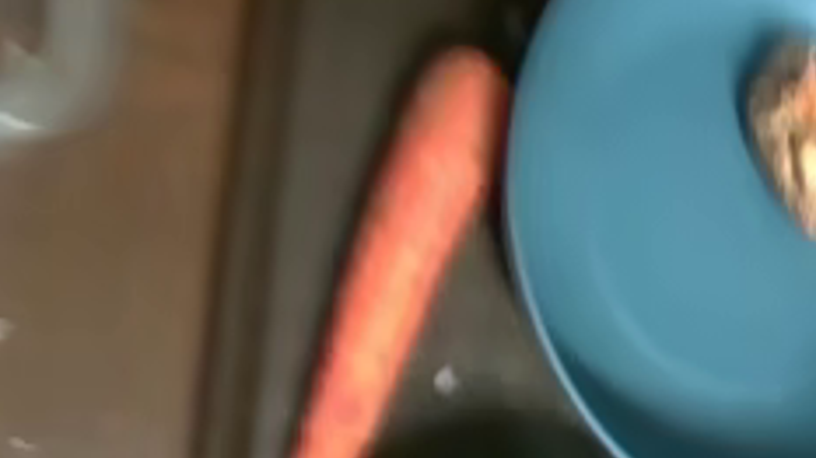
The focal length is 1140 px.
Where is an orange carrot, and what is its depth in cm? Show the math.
Pixel: (443, 155)
Edge pixels: (349, 270), (429, 306)
Size in the image = √((429 − 349)² + (306 − 270)²) = 88 px
Real size ≈ 2.4 cm
Depth = focal length × real size ÷ size in the image = 1140 × 2.4 ÷ 88 = 31.1 cm
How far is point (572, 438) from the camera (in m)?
0.344
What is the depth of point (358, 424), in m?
0.305
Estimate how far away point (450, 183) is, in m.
0.314
